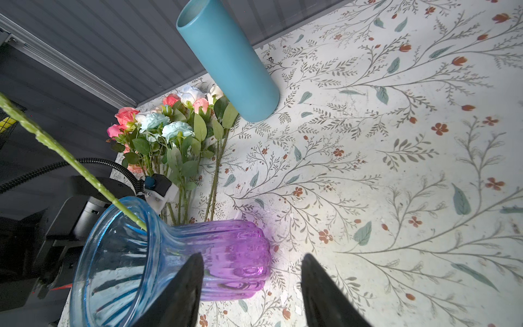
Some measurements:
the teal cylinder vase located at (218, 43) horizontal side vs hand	Left
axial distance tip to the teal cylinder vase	9.8 inches
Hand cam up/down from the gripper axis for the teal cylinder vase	Up
